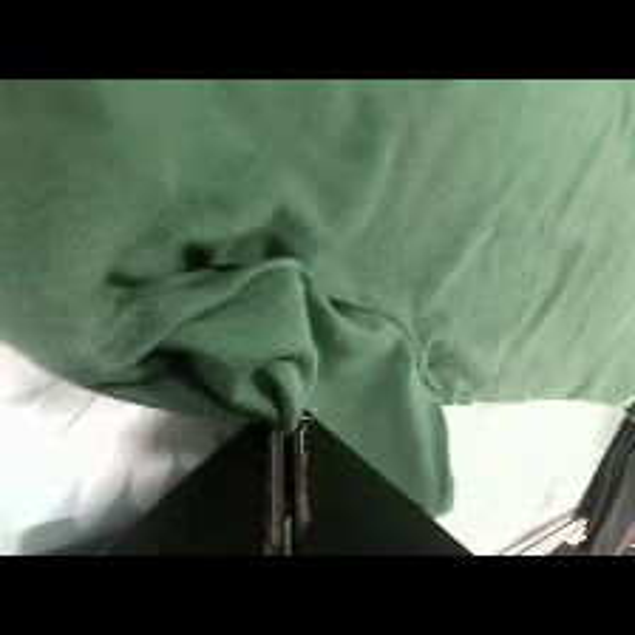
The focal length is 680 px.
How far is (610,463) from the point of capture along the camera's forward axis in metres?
0.709

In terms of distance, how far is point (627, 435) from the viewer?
0.707 metres

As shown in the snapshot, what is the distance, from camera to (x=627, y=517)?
2.544 ft

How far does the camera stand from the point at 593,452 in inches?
24.87

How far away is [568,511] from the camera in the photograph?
26.01 inches

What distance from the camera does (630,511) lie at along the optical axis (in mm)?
775

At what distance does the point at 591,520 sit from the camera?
73.9 cm

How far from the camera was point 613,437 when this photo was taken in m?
0.665

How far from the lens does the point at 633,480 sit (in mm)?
747
